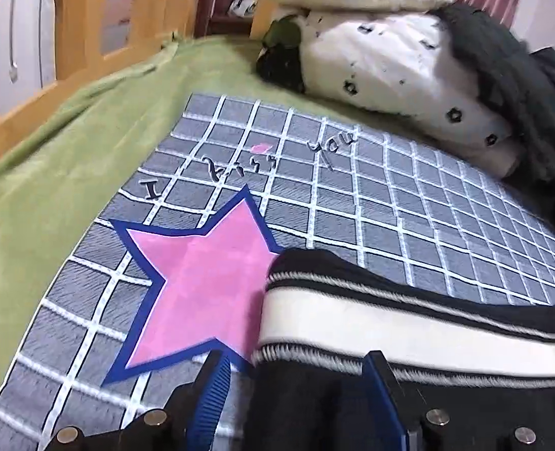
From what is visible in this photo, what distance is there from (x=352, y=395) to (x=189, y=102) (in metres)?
0.361

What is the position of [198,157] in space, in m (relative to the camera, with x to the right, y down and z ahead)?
(-0.080, -0.070, 0.308)

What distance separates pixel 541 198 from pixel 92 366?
676mm

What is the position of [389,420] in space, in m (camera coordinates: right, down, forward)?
(0.032, 0.054, 0.071)

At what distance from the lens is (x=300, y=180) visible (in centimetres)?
30.7

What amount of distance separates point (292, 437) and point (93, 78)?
21.38 inches

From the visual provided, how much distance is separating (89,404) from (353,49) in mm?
516

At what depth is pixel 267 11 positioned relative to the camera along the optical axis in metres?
0.645

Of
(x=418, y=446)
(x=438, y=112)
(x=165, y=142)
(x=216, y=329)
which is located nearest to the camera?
(x=418, y=446)

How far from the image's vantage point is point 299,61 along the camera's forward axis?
48.2cm

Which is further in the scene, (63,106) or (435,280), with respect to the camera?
(63,106)

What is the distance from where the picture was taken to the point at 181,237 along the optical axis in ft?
0.734

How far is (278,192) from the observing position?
11.15 inches

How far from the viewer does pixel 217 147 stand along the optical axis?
1.076ft

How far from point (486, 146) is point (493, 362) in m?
0.413

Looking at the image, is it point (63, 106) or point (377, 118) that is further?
point (377, 118)

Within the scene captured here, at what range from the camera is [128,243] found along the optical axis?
209 millimetres

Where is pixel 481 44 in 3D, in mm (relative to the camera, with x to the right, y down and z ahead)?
(287, -285, 330)

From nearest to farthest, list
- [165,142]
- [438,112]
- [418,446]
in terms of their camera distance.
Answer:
[418,446] < [165,142] < [438,112]

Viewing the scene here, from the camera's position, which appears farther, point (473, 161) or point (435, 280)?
point (473, 161)

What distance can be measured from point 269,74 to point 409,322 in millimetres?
535

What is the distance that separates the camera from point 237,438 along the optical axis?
13.0 cm

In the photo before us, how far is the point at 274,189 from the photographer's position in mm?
285
